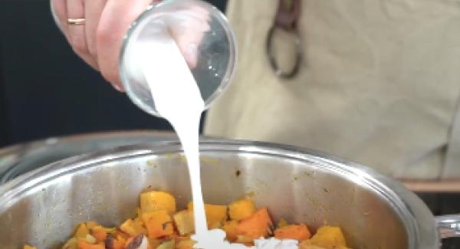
<question>Could you estimate how far the diced butternut squash at pixel 213,214 is from the camera (centimeters)?</question>
<answer>roughly 65.6 cm</answer>
<question>Depth-wise, which is further back, the point at 241,212 or the point at 448,127?</question>
<answer>the point at 448,127</answer>
<question>Roughly how far is the point at 241,212 from the diced butternut squash at pixel 213,214 in the actual scene (centimeters)?</question>
<answer>roughly 1.7 cm</answer>
<question>For this image, determine the depth of the point at 279,202. I need it in centimeters.</question>
<answer>roughly 65.6 cm</answer>
